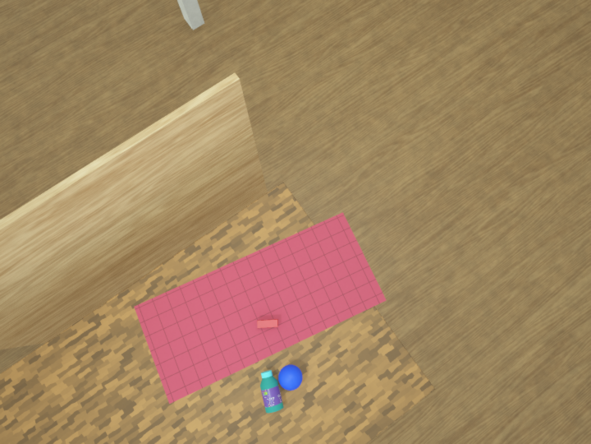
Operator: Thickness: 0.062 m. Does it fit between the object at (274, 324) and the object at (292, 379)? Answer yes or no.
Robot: yes
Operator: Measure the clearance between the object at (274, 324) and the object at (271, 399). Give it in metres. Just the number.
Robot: 0.116
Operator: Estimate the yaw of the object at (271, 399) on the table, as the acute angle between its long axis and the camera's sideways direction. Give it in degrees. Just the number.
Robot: 76
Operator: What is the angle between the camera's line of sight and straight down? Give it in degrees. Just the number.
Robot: 12
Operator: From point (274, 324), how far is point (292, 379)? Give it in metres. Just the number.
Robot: 0.155
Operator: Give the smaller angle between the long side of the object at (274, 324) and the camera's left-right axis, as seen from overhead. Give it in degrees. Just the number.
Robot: 4
